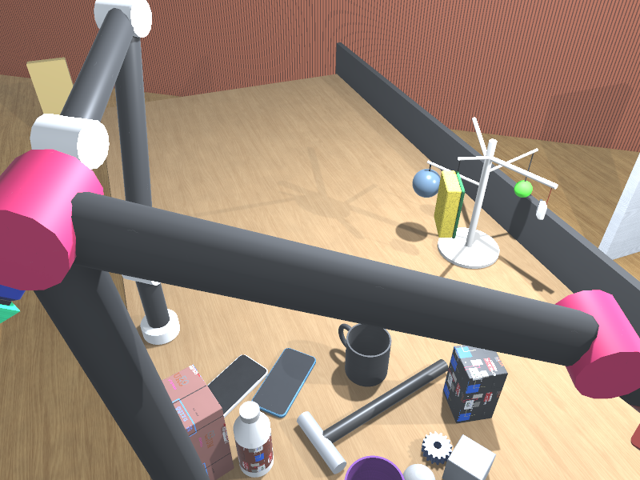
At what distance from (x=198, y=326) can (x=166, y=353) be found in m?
0.086

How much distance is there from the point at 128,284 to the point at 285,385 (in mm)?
462

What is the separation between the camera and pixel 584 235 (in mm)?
2454

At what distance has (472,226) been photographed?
1237 mm

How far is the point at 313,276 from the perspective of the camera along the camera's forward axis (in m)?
0.347

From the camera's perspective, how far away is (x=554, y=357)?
0.407 meters

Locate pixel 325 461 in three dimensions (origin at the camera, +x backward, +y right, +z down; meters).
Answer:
(-0.852, 0.008, 0.358)

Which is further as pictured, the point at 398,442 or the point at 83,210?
the point at 398,442

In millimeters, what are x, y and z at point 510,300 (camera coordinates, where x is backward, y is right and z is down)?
(-397, 144, 46)

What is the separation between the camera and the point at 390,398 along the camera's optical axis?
3.055 feet

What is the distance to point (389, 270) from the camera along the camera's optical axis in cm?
37.1

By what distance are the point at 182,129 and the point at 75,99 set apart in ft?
3.908

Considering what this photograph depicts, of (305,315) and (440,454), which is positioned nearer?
(440,454)

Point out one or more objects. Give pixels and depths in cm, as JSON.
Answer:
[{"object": "phone", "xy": [284, 382], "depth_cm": 97.6}, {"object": "ball", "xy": [426, 183], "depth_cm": 118.5}, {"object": "hammer", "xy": [362, 415], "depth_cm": 90.5}, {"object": "block", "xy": [468, 461], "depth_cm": 80.4}]

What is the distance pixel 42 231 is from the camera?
28.9 cm

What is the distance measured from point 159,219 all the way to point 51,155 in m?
0.077

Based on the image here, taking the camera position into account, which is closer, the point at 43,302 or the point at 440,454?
the point at 43,302

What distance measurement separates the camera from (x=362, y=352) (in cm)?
103.7
